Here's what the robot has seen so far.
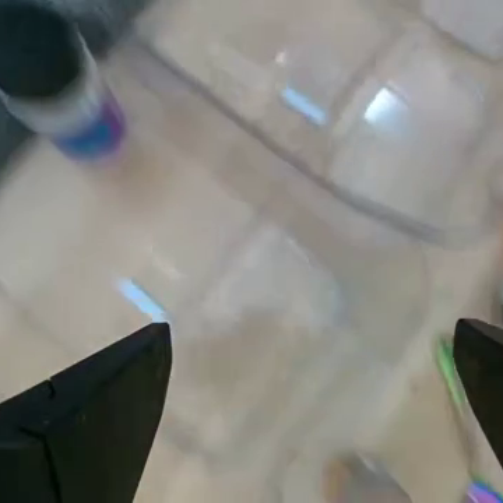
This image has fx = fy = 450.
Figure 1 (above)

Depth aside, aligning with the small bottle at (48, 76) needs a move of 105 mm to the left and 62 mm up.
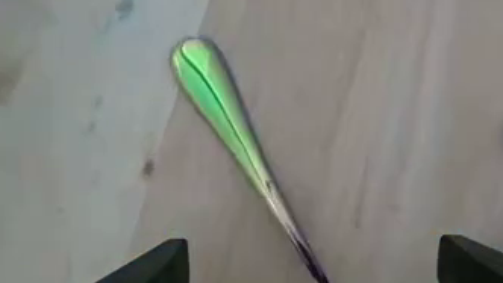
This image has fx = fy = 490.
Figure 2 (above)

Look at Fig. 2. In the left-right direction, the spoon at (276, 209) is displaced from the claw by 7 mm to the left.
